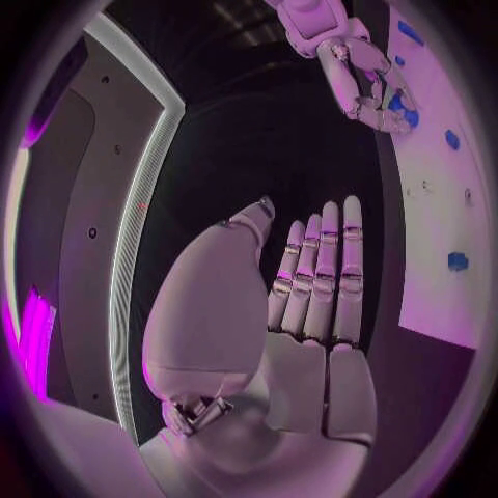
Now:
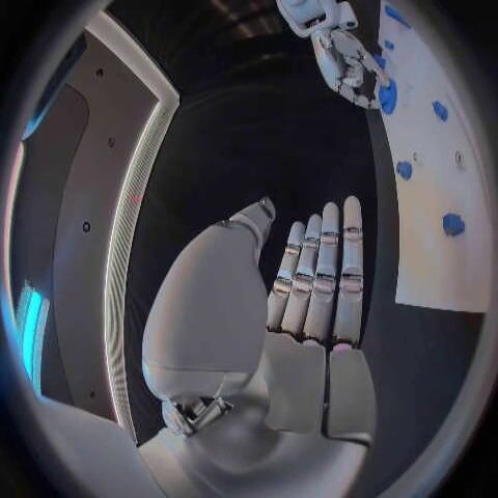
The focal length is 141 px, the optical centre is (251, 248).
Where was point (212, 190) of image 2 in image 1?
[218, 201]
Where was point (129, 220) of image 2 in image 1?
[135, 226]
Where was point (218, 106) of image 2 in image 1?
[224, 115]
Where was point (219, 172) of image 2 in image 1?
[225, 183]
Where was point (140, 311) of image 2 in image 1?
[145, 317]
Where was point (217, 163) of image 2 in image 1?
[223, 174]
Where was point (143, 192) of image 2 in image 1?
[149, 199]
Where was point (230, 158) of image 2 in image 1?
[237, 169]
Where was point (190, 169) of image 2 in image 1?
[196, 179]
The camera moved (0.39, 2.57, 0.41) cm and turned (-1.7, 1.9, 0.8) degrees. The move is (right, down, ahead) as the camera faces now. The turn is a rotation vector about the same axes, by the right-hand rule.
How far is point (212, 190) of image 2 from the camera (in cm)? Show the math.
In image 1: (218, 201)
Lens distortion: too large to triangulate
Depth ≈ 64.2 cm
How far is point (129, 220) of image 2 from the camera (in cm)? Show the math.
In image 1: (135, 226)
Lens distortion: too large to triangulate
Depth ≈ 87.9 cm
